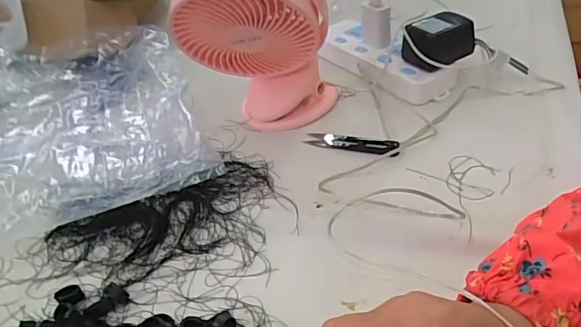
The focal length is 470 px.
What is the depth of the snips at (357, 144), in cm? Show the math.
Endpoints: (304, 140), (399, 151)
Actual size ≈ 10.0 cm
Apparent size = √((399 - 304)² + (151 - 140)²) = 96 px
Distance from the camera = focal length · actual size / apparent size = 470 · 10.0 / 96 = 49.0 cm
